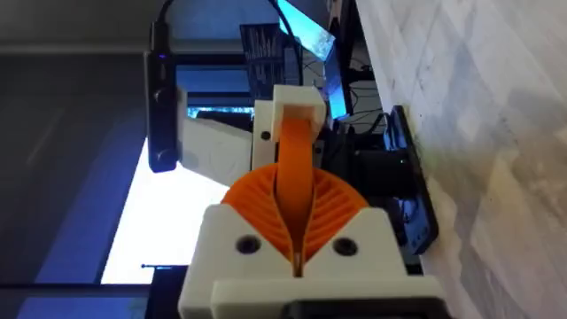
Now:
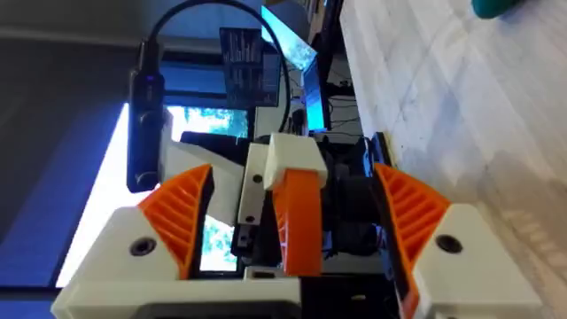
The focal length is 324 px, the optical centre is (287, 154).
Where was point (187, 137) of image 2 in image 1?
[202, 114]
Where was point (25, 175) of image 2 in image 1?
[69, 180]
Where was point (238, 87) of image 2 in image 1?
[261, 83]
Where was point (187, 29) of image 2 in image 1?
[209, 31]
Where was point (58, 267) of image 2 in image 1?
[102, 264]
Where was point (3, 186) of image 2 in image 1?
[51, 191]
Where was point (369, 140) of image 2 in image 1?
[388, 115]
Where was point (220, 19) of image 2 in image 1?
[240, 17]
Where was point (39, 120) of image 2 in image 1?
[78, 129]
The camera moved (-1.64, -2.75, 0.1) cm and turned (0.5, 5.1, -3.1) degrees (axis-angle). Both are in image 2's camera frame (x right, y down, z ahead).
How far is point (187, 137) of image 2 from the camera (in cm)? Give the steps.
Match in image 1: (202, 114)
Lens distortion: small
Corrected for the turn = (202, 114) rotated by (-0.5, -5.1, 3.1) degrees = (173, 110)
Parallax in y = 110 − 137 = -27 px
Pixels from centre = 110 − 154 = -44 px
Depth = (focal length × move down − pixels from centre × move ahead) / parallax = (324 × (-2.75) − (-44) × 0.1) / (-27) = (-891 − (-4.4)) / (-27) = -886.6 / (-27) = 32.8 cm
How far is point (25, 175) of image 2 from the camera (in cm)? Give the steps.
Match in image 1: (69, 180)
Lens distortion: small
Corrected for the turn = (69, 180) rotated by (-0.5, -5.1, 3.1) degrees = (23, 171)
Parallax in y = 171 − 175 = -4 px, too small to triangulate
Depth ≈ 233.2 cm
